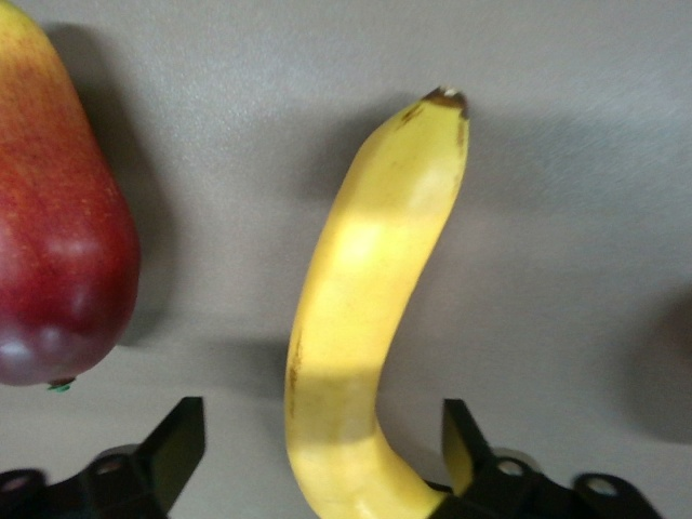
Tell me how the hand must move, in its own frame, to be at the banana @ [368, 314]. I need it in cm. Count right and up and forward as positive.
(+1.6, +4.8, -2.3)
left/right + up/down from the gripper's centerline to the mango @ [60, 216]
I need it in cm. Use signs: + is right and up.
(-7.3, +8.0)
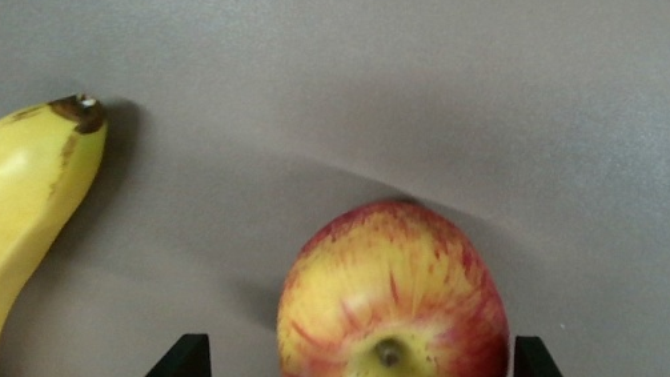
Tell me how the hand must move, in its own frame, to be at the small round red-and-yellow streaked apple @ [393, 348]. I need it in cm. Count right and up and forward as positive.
(+1.0, +1.6, -2.4)
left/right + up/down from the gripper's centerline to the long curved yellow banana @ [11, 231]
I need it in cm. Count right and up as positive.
(-10.9, +4.3)
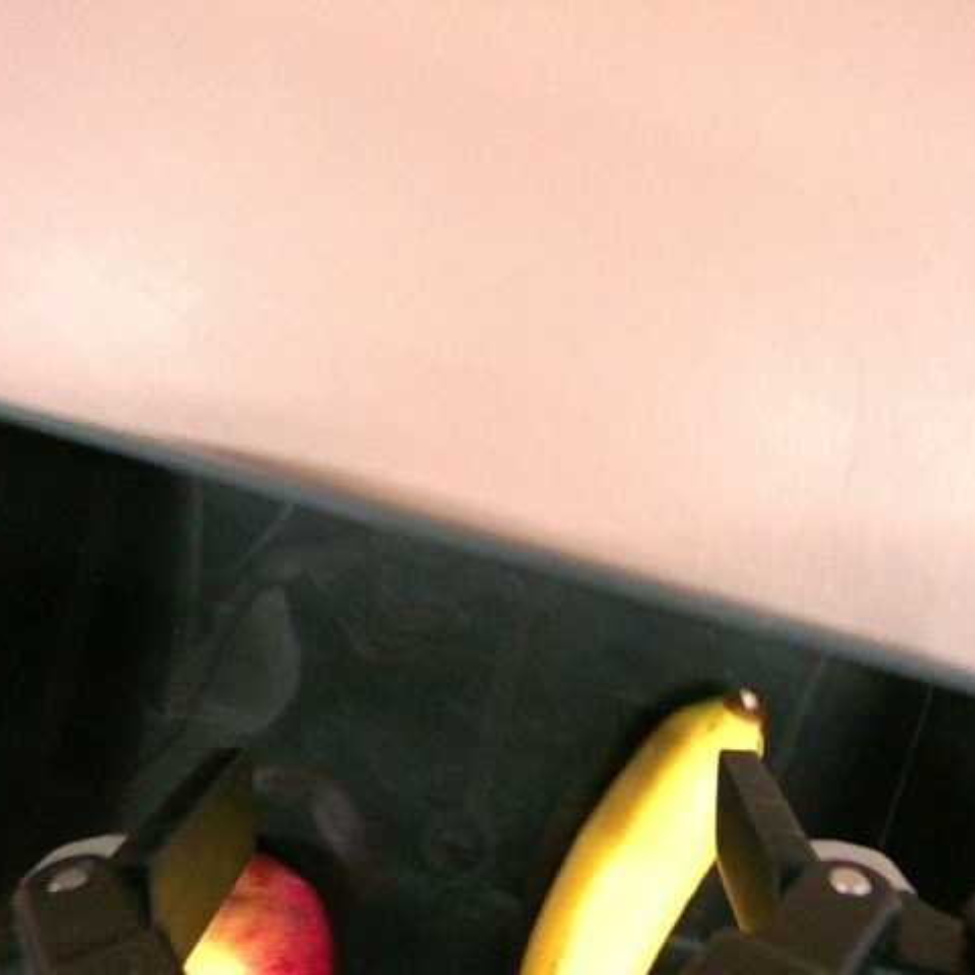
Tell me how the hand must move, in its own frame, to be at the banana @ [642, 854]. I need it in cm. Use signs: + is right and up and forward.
(+4.4, -5.6, +7.5)
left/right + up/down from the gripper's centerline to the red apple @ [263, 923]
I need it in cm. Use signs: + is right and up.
(-7.1, -7.2)
